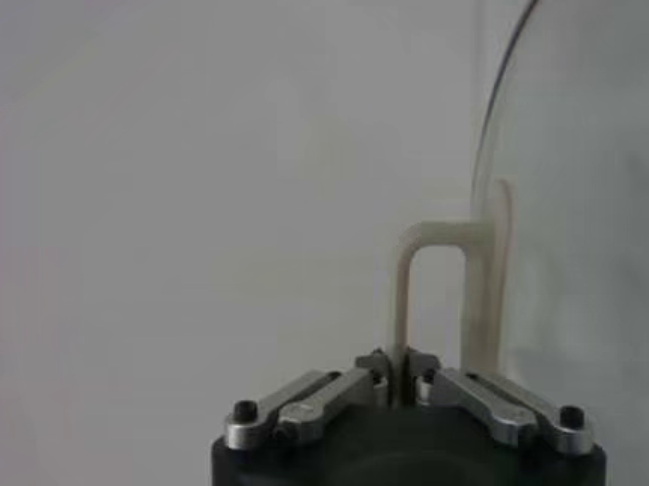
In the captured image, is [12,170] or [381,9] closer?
[381,9]

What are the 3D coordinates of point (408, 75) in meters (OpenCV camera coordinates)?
(0.082, -0.160, 0.468)

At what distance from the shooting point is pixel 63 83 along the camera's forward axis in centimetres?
48.3

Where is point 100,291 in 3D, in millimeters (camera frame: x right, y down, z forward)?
(-220, 47, 514)

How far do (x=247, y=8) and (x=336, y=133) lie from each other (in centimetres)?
13.8

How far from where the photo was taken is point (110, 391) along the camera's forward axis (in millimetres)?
536

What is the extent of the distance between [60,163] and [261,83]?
206mm

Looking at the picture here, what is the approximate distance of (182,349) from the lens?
1.712ft

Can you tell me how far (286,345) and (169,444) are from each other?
0.17 metres

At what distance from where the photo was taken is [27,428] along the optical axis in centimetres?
54.6

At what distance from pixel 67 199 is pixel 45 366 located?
17.3 centimetres

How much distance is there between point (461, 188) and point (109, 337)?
1.258 feet

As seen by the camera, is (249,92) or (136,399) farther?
(136,399)

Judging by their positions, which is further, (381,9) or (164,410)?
(164,410)

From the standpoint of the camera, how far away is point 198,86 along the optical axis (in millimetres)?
479

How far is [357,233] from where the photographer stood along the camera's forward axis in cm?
49.2

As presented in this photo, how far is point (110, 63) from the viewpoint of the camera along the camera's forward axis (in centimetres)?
47.7

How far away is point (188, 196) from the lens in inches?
19.75

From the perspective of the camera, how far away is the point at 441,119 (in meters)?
0.47

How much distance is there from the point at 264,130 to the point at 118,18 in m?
0.16

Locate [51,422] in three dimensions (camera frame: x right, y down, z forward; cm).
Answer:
(-28.1, 18.6, 54.5)
